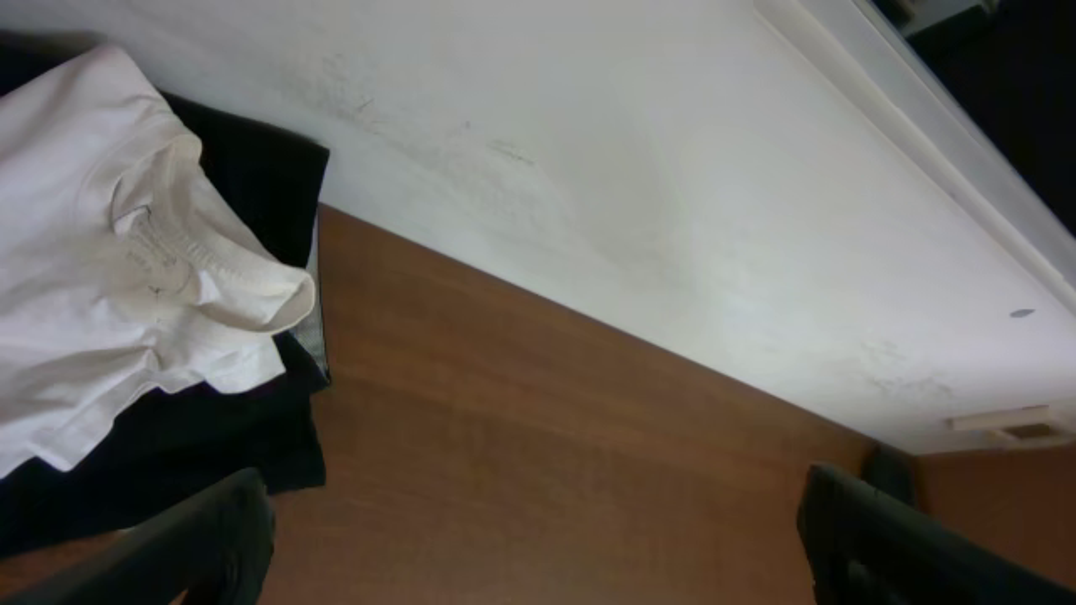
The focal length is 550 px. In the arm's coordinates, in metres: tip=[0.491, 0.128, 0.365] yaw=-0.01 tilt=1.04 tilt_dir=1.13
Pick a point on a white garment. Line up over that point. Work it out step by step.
White garment: at (152, 299)
Where the gripper would land: (222, 542)
Error right in the image: about -0.078 m
Error up in the image: about 0.131 m
Image right, in the arm's axes = (cos(yaw), sin(yaw)) = (cos(-0.01), sin(-0.01)) = (1.000, -0.010)
Image up, in the arm's axes = (-sin(yaw), cos(yaw)) = (0.010, 1.000)
Move = error right * image right + error up * image up = -0.078 * (1.000, -0.010) + 0.131 * (0.010, 1.000) = (-0.077, 0.132) m
Target = tip + move = (0.491, 0.128) + (-0.077, 0.132) = (0.414, 0.260) m
Length of the move = sqrt((-0.077)^2 + 0.132^2) = 0.153 m
Lined up before the move (within 0.02 m)? 0.153 >= 0.02, so no
